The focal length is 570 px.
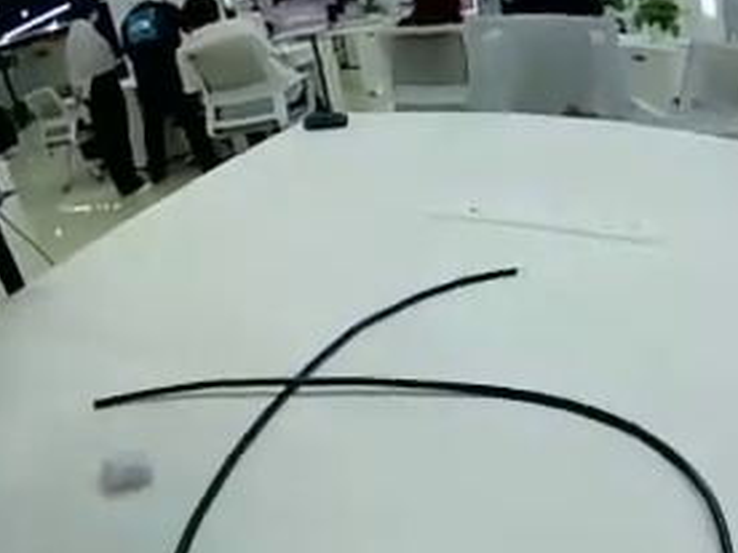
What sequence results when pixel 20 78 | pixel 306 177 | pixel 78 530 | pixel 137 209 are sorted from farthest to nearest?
pixel 20 78
pixel 137 209
pixel 306 177
pixel 78 530

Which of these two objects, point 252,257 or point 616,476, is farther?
point 252,257

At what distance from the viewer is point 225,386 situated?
0.418m

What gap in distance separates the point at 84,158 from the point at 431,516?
4.487 metres

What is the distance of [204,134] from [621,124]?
10.128 ft

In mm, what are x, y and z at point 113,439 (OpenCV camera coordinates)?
(-184, 118, 367)

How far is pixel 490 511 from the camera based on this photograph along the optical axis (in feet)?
0.968

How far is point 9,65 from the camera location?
4382 millimetres

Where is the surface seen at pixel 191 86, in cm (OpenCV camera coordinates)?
(-93.1, -109.9, 295.1)

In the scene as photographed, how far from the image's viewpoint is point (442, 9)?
221.5cm

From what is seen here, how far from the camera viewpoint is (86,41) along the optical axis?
3.276 metres

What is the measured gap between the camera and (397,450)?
1.128ft

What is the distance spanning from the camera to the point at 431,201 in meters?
0.731

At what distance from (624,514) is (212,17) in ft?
9.786

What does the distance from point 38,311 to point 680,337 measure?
669mm

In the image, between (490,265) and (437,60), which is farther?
(437,60)

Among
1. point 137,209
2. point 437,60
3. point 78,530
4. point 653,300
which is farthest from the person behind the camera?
point 137,209

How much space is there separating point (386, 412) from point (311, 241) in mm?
316

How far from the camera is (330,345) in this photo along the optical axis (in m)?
0.453

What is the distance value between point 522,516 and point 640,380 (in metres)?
0.162

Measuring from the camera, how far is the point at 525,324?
0.461 meters

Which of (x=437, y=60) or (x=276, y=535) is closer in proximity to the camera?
(x=276, y=535)

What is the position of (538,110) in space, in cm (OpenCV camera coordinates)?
(47.8, -45.0, 144.2)
